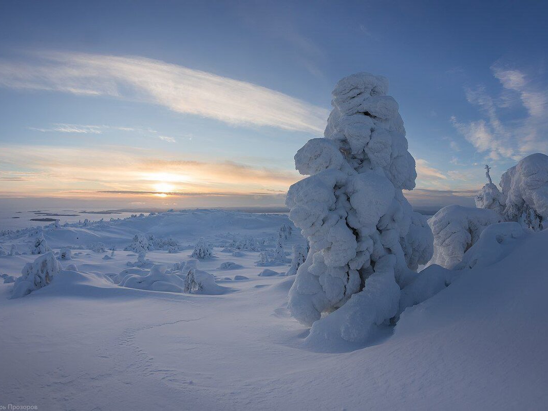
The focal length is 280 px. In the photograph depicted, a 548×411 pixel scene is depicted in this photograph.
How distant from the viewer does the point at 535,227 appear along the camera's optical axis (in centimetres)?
1311

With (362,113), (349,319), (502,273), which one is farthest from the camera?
(362,113)

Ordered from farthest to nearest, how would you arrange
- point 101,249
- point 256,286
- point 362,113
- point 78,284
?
point 101,249, point 256,286, point 78,284, point 362,113

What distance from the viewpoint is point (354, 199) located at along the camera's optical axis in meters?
7.65

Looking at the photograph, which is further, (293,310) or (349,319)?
(293,310)

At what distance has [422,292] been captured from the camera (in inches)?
287

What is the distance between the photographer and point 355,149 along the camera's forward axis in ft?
30.2

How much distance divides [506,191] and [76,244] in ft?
181

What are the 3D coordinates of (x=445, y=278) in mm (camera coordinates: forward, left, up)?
(7301, -4540, -1916)

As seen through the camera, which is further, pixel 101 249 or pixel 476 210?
pixel 101 249

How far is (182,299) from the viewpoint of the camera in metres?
12.4

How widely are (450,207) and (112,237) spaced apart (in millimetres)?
57922

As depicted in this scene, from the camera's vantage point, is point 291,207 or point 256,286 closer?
point 291,207

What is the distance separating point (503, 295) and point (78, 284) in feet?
48.2

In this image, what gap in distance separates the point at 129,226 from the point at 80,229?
19704 mm

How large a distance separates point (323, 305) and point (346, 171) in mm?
4039

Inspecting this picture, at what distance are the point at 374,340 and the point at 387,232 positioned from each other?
11.1ft

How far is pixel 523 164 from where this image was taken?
13.0 m

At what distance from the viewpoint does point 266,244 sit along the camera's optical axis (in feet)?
176

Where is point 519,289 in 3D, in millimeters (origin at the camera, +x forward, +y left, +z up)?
(4525, -4083, -1389)

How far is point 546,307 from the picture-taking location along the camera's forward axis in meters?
3.81

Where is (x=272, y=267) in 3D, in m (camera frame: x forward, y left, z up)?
(28.91, 0.08, -6.28)

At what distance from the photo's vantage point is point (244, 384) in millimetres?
4446
